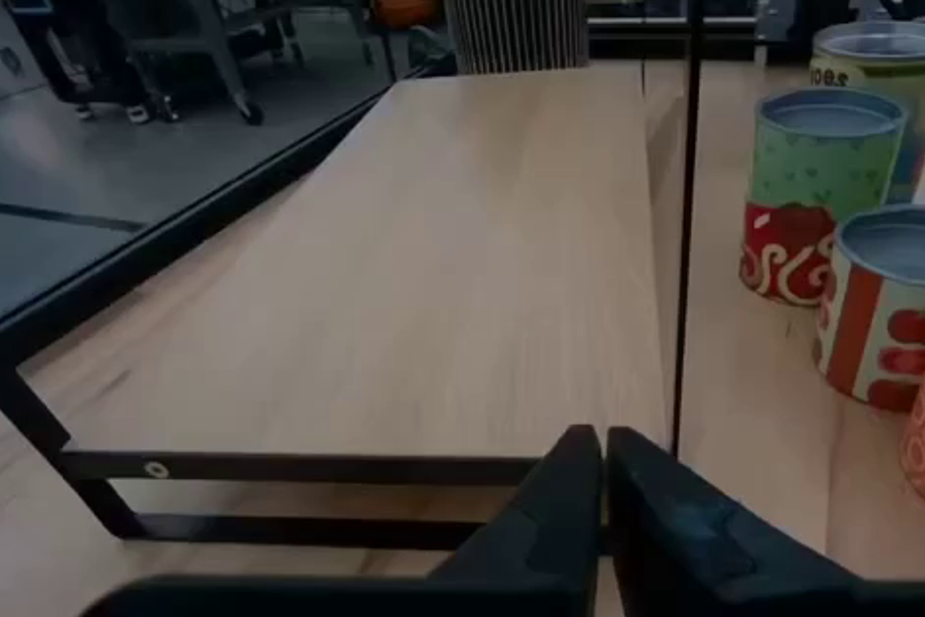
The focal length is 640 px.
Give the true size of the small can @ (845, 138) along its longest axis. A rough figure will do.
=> 0.10 metres.
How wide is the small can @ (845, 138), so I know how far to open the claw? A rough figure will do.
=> 0.06 metres.
